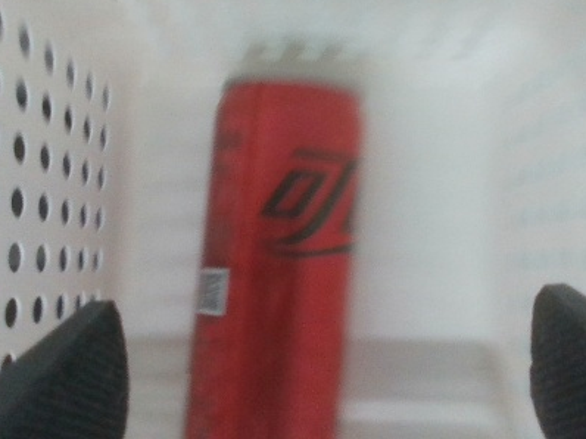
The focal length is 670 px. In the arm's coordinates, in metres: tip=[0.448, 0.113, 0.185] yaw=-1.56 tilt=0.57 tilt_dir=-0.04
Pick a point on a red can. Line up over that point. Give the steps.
Red can: at (281, 270)
Where the gripper would land: (318, 329)
Gap right in the picture ≈ -0.012 m
Gap up in the picture ≈ 0.021 m
Picture right, in the arm's axes = (cos(yaw), sin(yaw)) = (cos(-1.56), sin(-1.56)) = (0.011, -1.000)
Picture up, in the arm's axes = (-sin(yaw), cos(yaw)) = (1.000, 0.011)
Move = gap right × picture right + gap up × picture up = -0.012 × (0.011, -1.000) + 0.021 × (1.000, 0.011) = (0.021, 0.012) m
Goal = tip + move = (0.448, 0.113) + (0.021, 0.012) = (0.469, 0.125) m
Distance to move = √(0.021² + 0.012²) = 0.024 m
Lined up before the move (within 0.02 m)? 0.024 ≥ 0.02, so no
